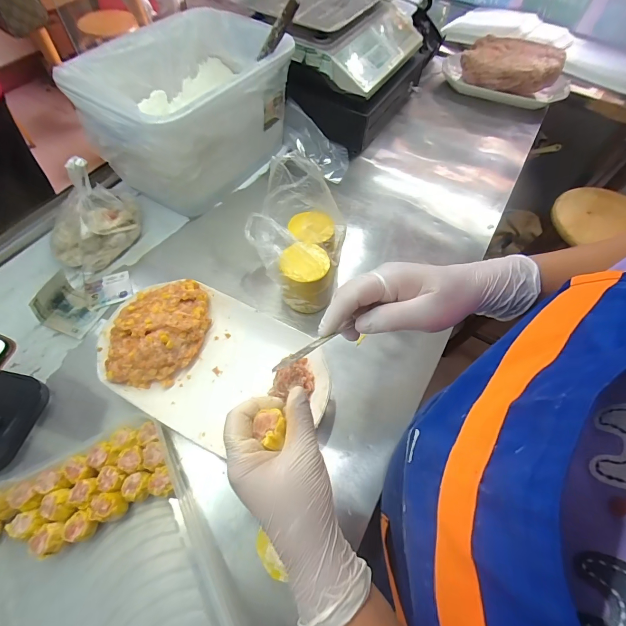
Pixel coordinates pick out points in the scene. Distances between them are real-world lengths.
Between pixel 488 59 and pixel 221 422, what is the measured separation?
1154 millimetres

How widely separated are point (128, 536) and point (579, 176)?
1.92 m

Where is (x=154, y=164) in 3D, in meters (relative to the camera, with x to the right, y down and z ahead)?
(-0.248, -0.232, 0.533)

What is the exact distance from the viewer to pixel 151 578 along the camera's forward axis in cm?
37.1

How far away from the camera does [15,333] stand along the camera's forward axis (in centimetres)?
50.3

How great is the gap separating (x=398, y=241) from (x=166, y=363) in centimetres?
45.4

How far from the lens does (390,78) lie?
792mm

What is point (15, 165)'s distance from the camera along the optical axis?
1.02 m

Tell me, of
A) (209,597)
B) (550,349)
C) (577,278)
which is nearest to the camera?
(550,349)

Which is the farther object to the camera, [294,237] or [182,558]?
[294,237]

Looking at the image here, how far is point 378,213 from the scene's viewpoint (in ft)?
2.27

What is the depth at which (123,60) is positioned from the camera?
592 millimetres

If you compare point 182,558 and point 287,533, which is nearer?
point 287,533

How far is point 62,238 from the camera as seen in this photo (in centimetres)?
55.4

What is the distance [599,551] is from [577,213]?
1.05 m

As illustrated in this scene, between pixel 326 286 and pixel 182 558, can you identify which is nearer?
pixel 182 558

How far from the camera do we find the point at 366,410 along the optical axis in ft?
1.57

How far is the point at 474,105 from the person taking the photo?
97.7cm

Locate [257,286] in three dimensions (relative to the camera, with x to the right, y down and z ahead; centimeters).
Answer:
(-9.7, -4.7, 59.1)

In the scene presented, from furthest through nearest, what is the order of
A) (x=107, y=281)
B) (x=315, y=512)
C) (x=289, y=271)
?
(x=107, y=281) > (x=289, y=271) > (x=315, y=512)

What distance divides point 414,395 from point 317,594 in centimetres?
31.7

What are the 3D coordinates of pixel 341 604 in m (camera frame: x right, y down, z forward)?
(0.017, 0.176, 0.205)
